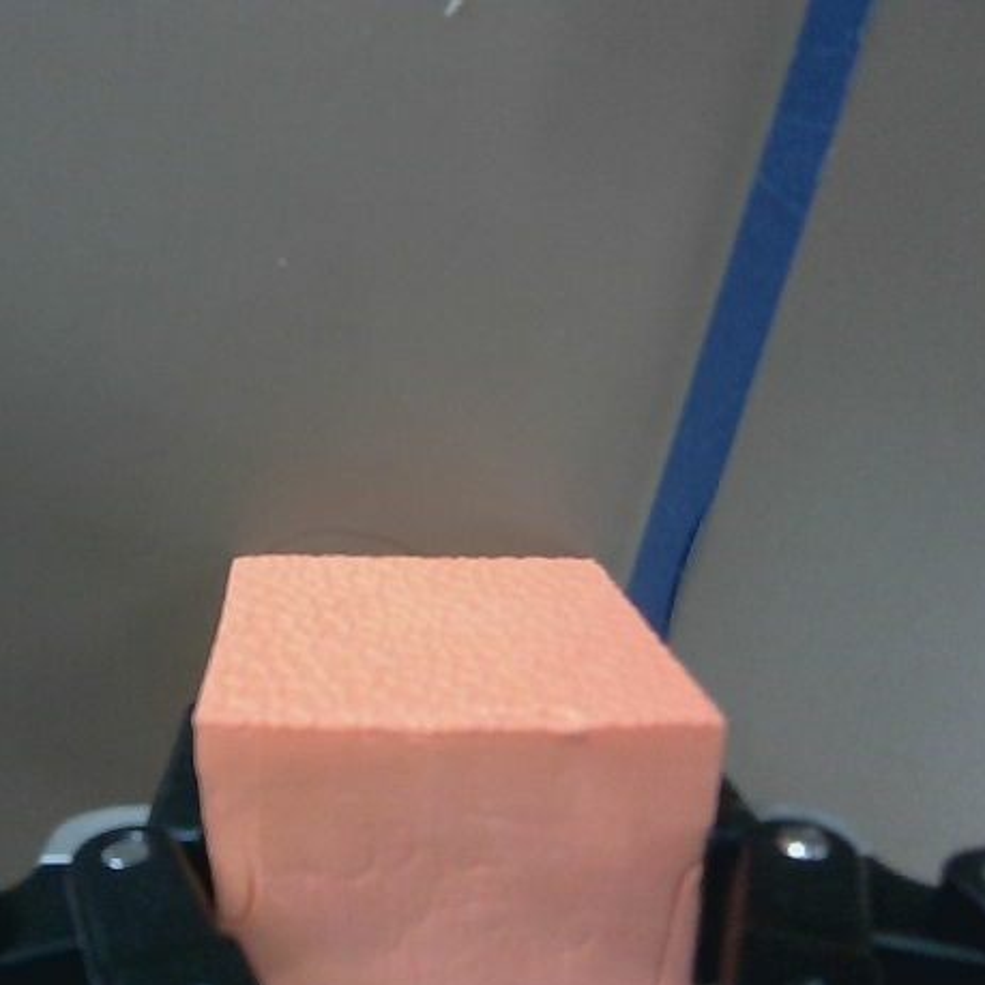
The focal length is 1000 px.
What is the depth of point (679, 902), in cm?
11.5
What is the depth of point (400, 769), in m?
0.113
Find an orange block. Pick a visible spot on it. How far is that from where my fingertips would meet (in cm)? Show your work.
Where the fingertips would meet: pixel (431, 755), depth ≈ 15.9 cm
Orange block: pixel (462, 760), depth ≈ 11.3 cm
Ahead = object depth - fingertip depth = 11.3 - 15.9 = -4.6 cm
Right of the fingertips ≈ 0.0 cm
Down from the fingertips ≈ -1.1 cm
Straight-line distance = sqrt(ahead^2 + right^2 + down^2) = sqrt((-4.6)^2 + 0.0^2 + (-1.1)^2) = 4.7 cm
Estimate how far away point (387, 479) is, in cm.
16.5
